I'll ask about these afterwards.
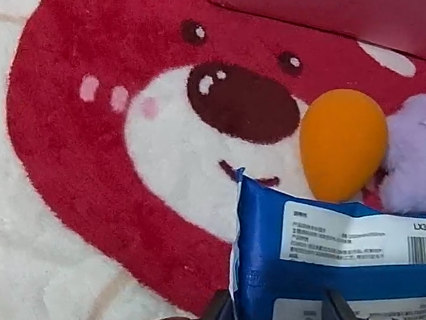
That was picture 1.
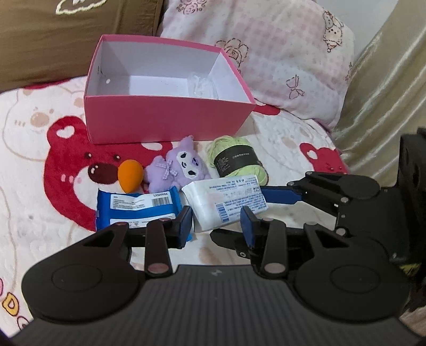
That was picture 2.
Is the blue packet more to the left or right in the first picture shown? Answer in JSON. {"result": "right"}
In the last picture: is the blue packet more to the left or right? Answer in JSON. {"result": "left"}
